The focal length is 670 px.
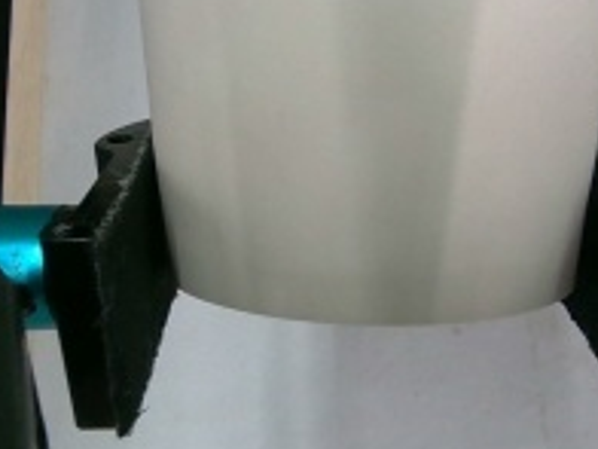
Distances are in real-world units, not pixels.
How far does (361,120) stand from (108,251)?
0.032 meters

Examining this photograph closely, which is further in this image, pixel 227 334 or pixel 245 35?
pixel 227 334

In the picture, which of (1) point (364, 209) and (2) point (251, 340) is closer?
(1) point (364, 209)

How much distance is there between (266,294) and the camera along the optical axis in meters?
0.081

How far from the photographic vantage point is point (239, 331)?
0.190 meters

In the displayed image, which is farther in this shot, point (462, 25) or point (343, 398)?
point (343, 398)

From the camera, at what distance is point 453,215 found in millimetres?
74

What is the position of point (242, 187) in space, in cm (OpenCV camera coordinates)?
(-0.6, -0.4, 7.7)

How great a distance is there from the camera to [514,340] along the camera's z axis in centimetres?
18.8

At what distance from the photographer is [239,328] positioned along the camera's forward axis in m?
0.190

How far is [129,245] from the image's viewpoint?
3.27 inches

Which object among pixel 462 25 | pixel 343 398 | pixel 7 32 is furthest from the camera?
pixel 7 32

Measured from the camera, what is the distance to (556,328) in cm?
18.9

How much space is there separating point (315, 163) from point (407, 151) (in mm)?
10

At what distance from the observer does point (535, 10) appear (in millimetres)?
69

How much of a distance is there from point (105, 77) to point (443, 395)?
0.456 ft

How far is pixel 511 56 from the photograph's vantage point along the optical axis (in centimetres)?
7.0

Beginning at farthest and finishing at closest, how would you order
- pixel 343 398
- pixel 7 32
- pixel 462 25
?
pixel 7 32
pixel 343 398
pixel 462 25

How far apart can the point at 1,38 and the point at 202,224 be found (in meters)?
0.305

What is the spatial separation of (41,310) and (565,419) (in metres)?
0.154

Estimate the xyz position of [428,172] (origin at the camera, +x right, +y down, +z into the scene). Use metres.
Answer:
(0.014, -0.006, 0.072)

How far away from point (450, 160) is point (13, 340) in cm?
4.8

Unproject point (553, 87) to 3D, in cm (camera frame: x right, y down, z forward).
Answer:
(2.9, -1.6, 7.4)
